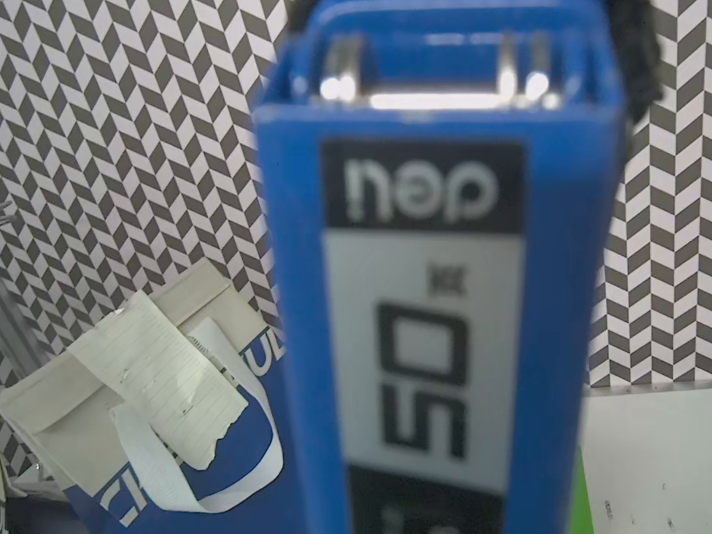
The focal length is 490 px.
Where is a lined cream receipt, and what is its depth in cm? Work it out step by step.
Position in the image: (135, 351)
Edges: (103, 318), (221, 437)
Span in pixels = √((221 - 103)² + (437 - 318)²) = 168 px
Real span ≈ 13.5 cm
Depth = focal length × real span / span in pixels = 490 × 13.5 / 168 = 39.4 cm
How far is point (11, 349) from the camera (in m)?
0.750
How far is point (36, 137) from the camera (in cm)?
61.5
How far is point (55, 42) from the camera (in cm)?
55.8
